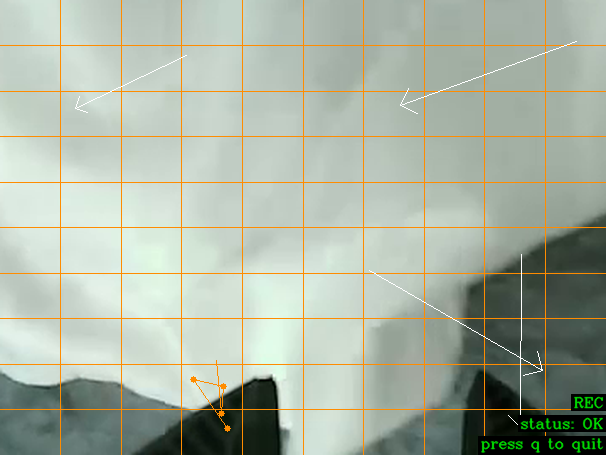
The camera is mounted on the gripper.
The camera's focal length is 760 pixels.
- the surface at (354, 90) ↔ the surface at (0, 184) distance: 3 inches
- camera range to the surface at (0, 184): 7 inches
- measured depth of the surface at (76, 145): 7 inches
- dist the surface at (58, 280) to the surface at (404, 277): 3 inches
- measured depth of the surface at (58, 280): 7 inches
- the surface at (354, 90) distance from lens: 6 inches
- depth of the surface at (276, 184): 6 inches
